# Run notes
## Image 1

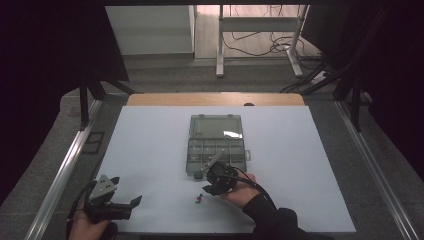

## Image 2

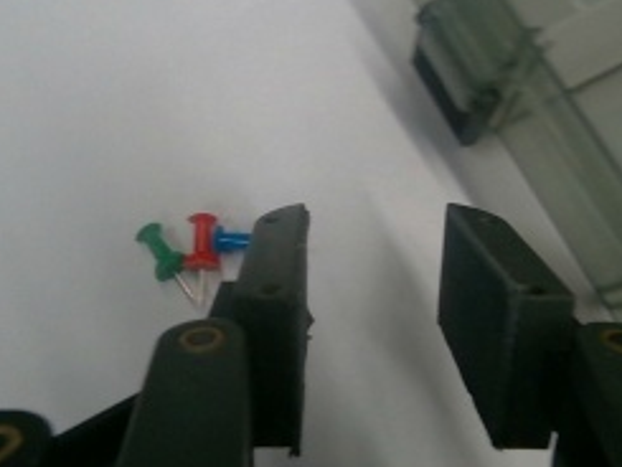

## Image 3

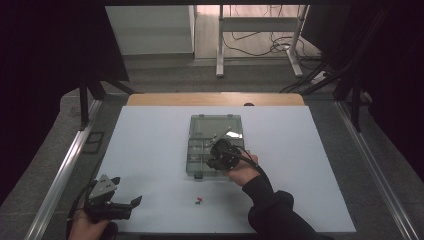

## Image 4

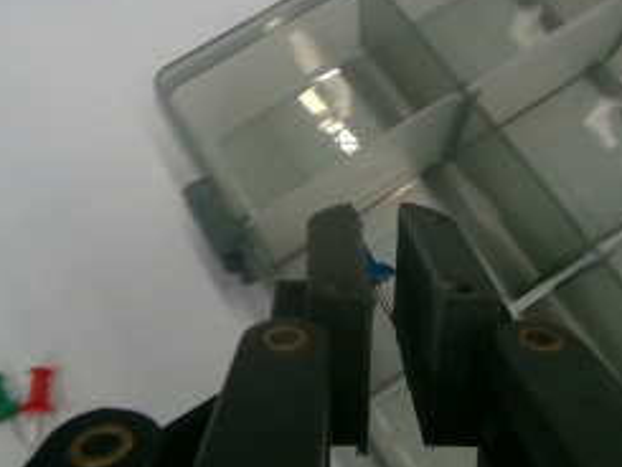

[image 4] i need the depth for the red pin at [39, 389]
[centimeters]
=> The camera sees the red pin at [39, 389] at a depth of 16.0 cm.
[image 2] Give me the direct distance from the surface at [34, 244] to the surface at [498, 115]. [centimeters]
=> The straight-line distance between the surface at [34, 244] and the surface at [498, 115] is 11.8 cm.
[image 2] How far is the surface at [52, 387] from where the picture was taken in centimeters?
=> The camera sees the surface at [52, 387] at a depth of 13.5 cm.
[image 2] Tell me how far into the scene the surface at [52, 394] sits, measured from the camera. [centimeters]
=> Along the camera's viewing axis, the surface at [52, 394] is 13.5 cm out.
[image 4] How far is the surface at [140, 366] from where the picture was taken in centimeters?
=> From where the picture was taken, the surface at [140, 366] is about 16.4 cm away.
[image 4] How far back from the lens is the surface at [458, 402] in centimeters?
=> The surface at [458, 402] has a depth from the camera of 7.4 cm.
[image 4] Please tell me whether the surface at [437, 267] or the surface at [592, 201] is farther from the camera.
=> Depth comparison of the surface at [437, 267] and the surface at [592, 201]: the farther is the surface at [592, 201].
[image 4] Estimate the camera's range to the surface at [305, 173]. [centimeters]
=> Along the camera's viewing axis, the surface at [305, 173] is 17.3 cm out.
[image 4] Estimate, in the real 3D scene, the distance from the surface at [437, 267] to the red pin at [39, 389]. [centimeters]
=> Between the surface at [437, 267] and the red pin at [39, 389], the distance is 13.3 cm.
